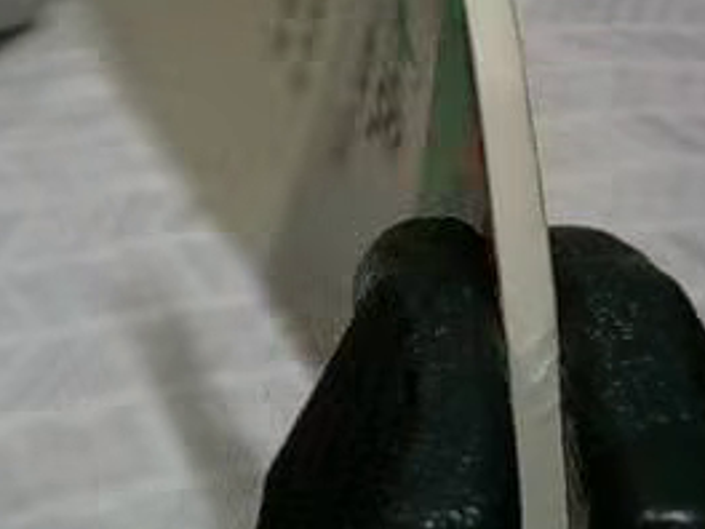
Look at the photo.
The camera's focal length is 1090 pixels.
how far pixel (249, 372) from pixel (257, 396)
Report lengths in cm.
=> 1.0 cm
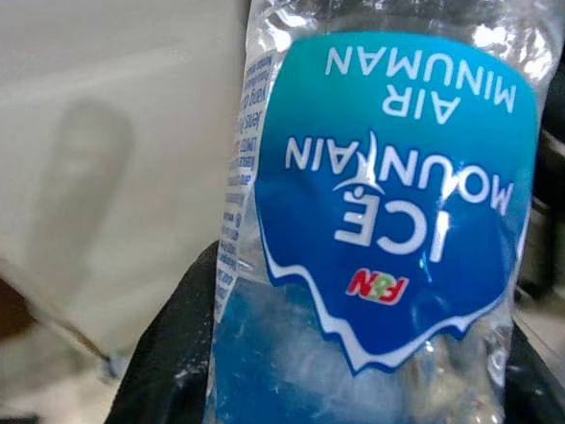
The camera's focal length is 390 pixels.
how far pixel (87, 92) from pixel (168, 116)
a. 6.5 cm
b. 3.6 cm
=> a.
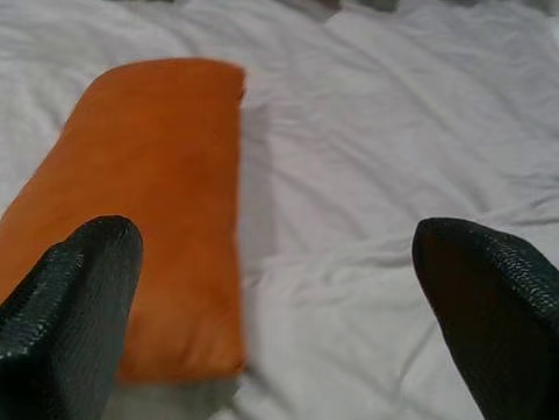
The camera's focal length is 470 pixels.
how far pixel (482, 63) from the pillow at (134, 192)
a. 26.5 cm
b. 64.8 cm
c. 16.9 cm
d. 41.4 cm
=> b.
